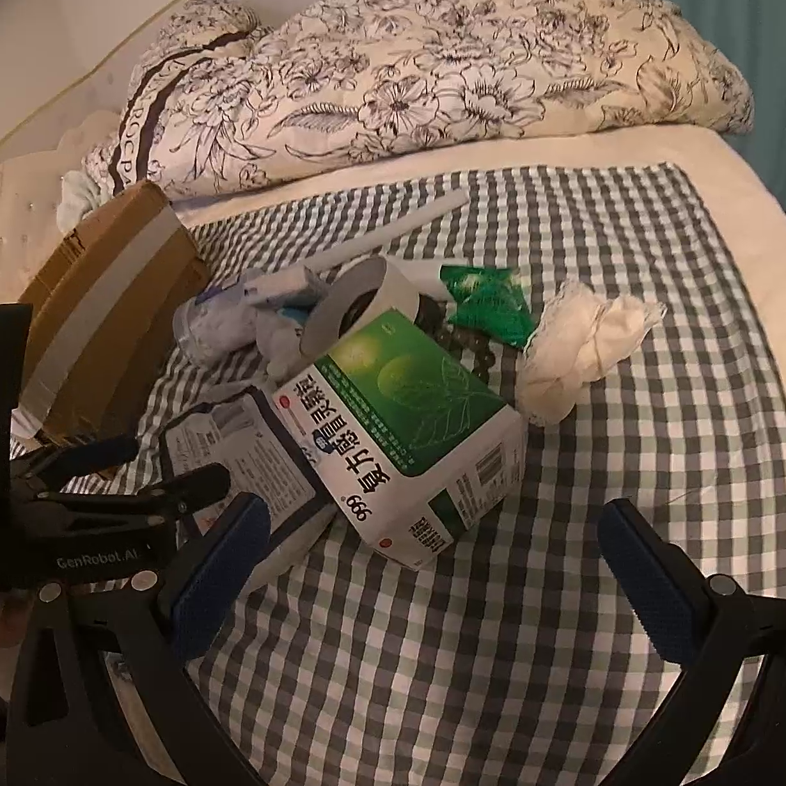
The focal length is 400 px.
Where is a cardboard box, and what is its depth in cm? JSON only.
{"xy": [416, 449], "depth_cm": 15.0}
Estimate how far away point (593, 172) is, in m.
0.34
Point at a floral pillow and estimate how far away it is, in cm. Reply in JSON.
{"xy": [380, 71], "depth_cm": 40.1}
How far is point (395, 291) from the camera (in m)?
0.22
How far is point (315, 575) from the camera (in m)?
0.20
